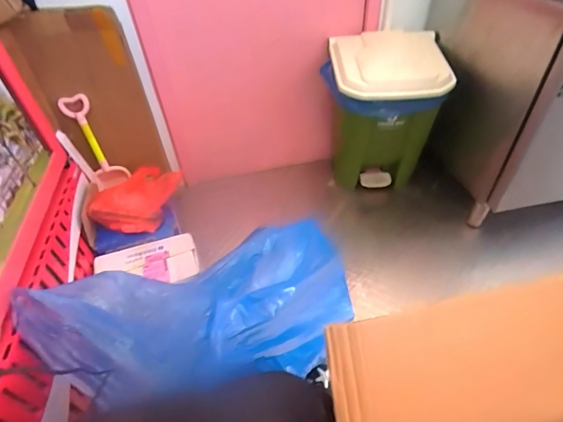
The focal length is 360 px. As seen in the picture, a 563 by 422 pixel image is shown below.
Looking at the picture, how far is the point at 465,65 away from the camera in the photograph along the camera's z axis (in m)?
1.258

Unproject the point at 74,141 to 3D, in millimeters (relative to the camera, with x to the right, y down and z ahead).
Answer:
(-725, -245, 1246)

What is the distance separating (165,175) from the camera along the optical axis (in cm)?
124.6

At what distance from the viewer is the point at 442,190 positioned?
157.9cm

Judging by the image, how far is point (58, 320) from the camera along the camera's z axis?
72.8 centimetres

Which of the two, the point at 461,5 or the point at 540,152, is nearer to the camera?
the point at 540,152

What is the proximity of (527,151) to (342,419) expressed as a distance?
3.194 ft

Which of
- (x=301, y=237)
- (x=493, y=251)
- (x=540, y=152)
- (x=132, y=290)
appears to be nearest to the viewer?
(x=132, y=290)

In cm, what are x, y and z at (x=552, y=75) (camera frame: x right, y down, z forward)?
(69.4, -34.8, 90.9)

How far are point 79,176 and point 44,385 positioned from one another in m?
0.598

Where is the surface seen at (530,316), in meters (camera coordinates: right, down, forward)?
(0.320, 0.135, 0.457)

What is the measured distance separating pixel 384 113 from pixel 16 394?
1.209 metres

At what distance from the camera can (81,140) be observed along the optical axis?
1255 mm

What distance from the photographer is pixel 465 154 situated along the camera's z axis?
1.485 m

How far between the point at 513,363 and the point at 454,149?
4.055 ft

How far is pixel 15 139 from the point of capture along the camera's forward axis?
2.776 feet

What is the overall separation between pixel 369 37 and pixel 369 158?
44.7cm

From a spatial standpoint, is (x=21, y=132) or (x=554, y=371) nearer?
(x=554, y=371)

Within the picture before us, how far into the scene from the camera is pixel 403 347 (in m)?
0.451

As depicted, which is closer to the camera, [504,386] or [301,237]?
[504,386]

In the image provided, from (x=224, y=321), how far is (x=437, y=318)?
11.63 inches

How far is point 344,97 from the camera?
46.72 inches

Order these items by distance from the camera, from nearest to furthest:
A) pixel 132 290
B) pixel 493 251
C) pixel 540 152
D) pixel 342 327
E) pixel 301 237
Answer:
pixel 342 327, pixel 132 290, pixel 301 237, pixel 540 152, pixel 493 251
